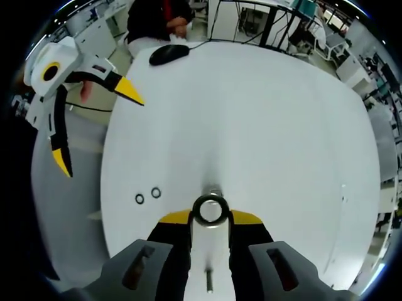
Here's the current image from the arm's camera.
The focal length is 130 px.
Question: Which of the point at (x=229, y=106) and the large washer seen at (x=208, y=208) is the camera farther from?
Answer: The point at (x=229, y=106) sits farther back.

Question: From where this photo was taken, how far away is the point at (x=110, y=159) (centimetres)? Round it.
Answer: That's 22 cm.

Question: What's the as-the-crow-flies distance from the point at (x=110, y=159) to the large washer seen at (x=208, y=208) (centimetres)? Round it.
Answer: I get 21 cm.

